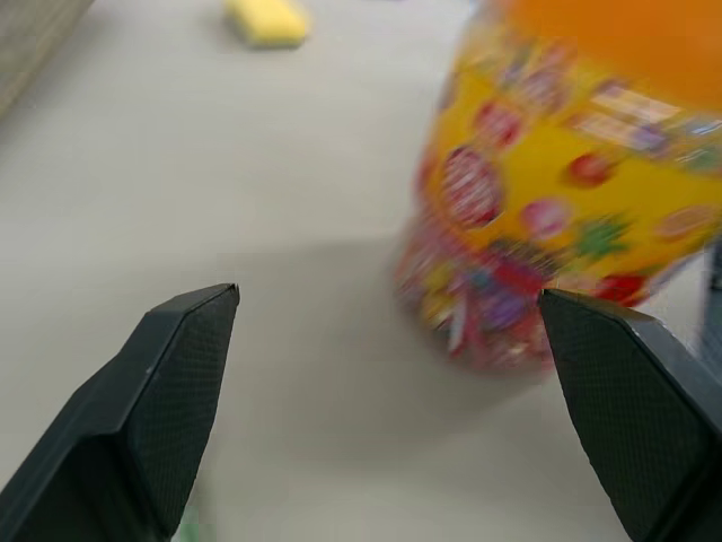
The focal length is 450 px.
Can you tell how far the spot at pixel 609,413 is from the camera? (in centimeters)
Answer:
Maybe 7.4cm.
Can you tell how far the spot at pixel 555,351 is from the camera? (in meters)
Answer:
Estimated at 0.098m.
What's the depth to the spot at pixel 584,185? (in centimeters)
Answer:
I'd say 15.4cm.
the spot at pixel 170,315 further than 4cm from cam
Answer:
Yes.
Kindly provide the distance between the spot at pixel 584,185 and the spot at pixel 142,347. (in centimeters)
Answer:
It comes to 14.8cm.
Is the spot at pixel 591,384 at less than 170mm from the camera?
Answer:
Yes.
